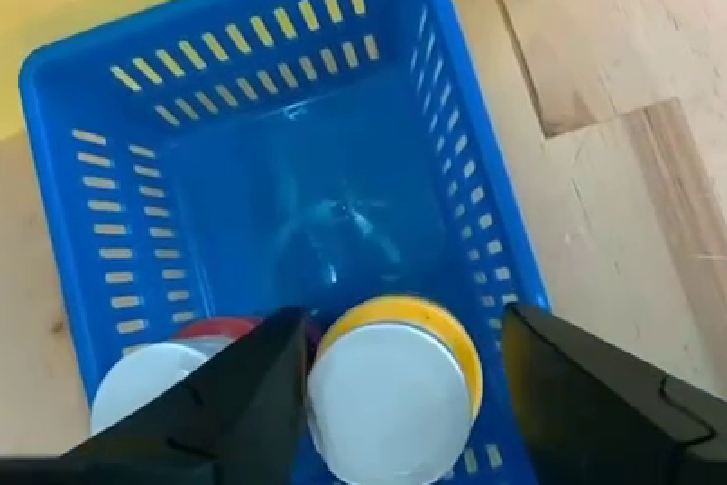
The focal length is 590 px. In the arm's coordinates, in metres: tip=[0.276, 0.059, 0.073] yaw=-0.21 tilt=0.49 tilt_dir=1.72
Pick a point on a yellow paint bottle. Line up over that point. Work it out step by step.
Yellow paint bottle: pixel (392, 402)
Going straight down, the gripper lands at: (418, 334)
Error right in the image ≈ -0.003 m
Error up in the image ≈ -0.010 m
Image right, in the arm's axes = (cos(yaw), sin(yaw)) = (cos(-0.21), sin(-0.21)) = (0.978, -0.208)
Image up, in the arm's axes = (-sin(yaw), cos(yaw)) = (0.208, 0.978)
Move = error right * image right + error up * image up = -0.003 * (0.978, -0.208) + (-0.010) * (0.208, 0.978) = (-0.005, -0.009) m
Goal = tip + move = (0.276, 0.059) + (-0.005, -0.009) = (0.271, 0.050) m
Length of the move = sqrt((-0.005)^2 + (-0.009)^2) = 0.010 m
Lined up before the move (within 0.02 m)? 0.010 < 0.02, so yes
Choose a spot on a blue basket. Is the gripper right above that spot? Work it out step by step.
Blue basket: pixel (150, 116)
Going straight down, the gripper lands at: (418, 334)
Error right in the image ≈ -0.091 m
Error up in the image ≈ 0.064 m
Image right, in the arm's axes = (cos(yaw), sin(yaw)) = (cos(-0.21), sin(-0.21)) = (0.978, -0.208)
Image up, in the arm's axes = (-sin(yaw), cos(yaw)) = (0.208, 0.978)
Move = error right * image right + error up * image up = -0.091 * (0.978, -0.208) + 0.064 * (0.208, 0.978) = (-0.076, 0.082) m
Goal = tip + move = (0.276, 0.059) + (-0.076, 0.082) = (0.200, 0.141) m
Length of the move = sqrt((-0.076)^2 + 0.082^2) = 0.112 m
Lined up (within 0.02 m)? 0.112 >= 0.02, so no
